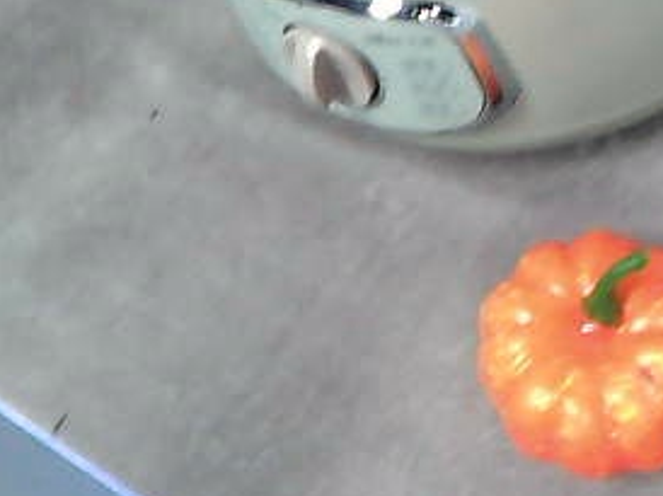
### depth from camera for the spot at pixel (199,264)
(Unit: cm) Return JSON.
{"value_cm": 48.2}

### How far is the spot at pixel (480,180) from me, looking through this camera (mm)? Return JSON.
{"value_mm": 448}

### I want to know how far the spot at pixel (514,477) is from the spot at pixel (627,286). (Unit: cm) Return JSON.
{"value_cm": 8.6}

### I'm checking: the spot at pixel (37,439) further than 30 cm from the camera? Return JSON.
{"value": true}

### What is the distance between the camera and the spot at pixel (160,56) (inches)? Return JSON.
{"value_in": 21.7}

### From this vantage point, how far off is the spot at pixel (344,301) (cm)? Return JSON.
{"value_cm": 44.6}

